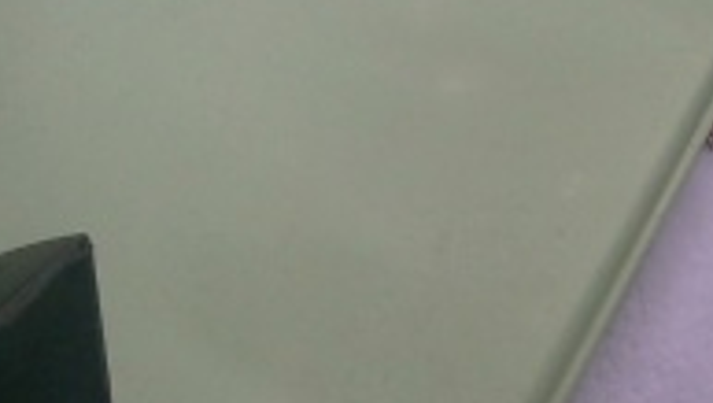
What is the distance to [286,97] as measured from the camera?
23.5cm

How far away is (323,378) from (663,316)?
0.082 metres

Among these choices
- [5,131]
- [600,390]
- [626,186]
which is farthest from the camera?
[5,131]

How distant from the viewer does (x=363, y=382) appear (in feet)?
0.617

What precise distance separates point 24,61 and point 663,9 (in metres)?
0.196

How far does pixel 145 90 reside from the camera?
0.247 meters

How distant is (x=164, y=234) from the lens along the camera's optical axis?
219mm

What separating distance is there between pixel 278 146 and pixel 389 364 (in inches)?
2.83

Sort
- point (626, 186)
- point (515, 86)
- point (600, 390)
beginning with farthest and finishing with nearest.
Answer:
point (515, 86) → point (626, 186) → point (600, 390)

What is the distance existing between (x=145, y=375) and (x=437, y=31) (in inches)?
4.92

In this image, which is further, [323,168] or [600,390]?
[323,168]

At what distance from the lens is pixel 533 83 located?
22.2cm

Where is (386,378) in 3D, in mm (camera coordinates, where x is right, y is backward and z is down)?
(7, -188, 42)

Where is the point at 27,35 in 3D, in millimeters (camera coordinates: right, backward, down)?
(-105, -268, -53)

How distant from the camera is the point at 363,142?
0.223 m

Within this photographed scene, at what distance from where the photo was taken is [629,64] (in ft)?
0.718

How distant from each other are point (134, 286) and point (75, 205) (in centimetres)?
3.4

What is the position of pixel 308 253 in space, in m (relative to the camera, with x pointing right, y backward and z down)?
(-0.012, -0.208, 0.013)

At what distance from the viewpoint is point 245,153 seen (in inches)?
8.99

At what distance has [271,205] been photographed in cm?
21.8

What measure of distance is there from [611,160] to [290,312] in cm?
9.1

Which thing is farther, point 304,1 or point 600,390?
point 304,1
